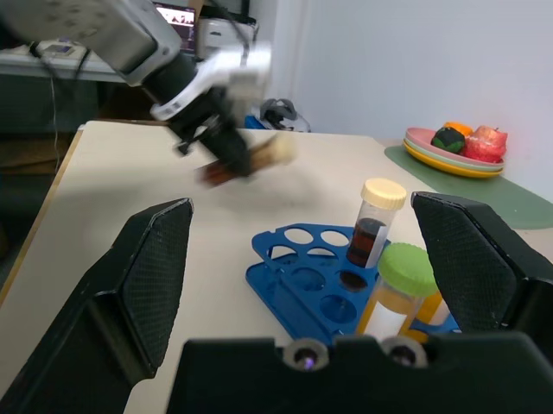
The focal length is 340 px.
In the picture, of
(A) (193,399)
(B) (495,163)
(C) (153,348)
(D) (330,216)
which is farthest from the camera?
(B) (495,163)

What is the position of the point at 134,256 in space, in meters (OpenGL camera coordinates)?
(-0.027, -0.010, -0.066)

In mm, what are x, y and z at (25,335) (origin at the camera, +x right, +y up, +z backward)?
(-175, -90, -239)

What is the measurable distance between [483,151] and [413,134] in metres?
0.136

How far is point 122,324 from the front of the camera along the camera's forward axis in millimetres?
63

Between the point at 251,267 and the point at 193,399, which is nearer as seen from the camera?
the point at 193,399

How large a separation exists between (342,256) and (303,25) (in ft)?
4.377

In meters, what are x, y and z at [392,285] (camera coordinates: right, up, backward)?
(0.064, -0.042, -0.184)

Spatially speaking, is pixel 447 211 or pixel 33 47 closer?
pixel 447 211

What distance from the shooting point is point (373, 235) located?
27.3 cm

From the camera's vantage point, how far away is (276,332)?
275 mm

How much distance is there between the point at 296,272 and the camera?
0.909 feet

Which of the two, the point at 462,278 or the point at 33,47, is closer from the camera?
the point at 462,278

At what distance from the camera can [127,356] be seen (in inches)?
2.59

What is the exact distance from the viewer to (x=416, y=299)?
18.1 cm

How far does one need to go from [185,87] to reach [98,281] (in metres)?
0.266

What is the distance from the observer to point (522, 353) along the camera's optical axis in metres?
0.045

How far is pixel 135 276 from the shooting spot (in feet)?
0.213

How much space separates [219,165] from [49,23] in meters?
0.174

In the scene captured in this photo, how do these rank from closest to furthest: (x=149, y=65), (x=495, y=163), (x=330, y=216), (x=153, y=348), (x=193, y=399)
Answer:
(x=193, y=399) → (x=153, y=348) → (x=149, y=65) → (x=330, y=216) → (x=495, y=163)

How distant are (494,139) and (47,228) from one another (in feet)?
2.332

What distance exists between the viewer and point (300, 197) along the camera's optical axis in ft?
1.558

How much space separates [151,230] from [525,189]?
0.739 metres
